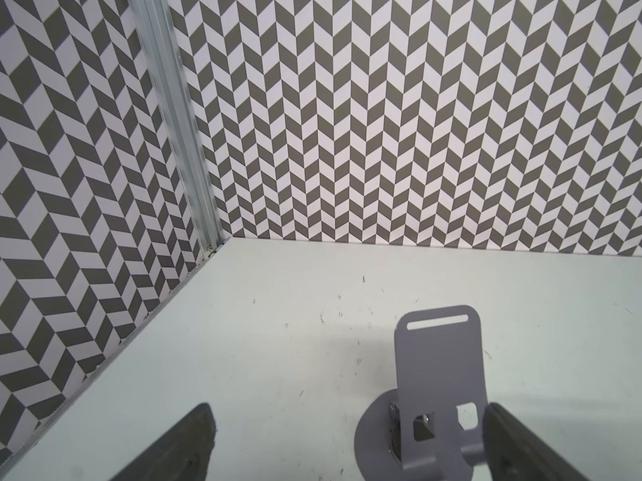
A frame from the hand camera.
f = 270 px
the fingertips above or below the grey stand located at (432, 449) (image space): above
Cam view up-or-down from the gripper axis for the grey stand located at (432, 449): down
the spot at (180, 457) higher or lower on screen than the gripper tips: lower
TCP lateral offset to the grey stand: right by 5cm
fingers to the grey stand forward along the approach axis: 3cm
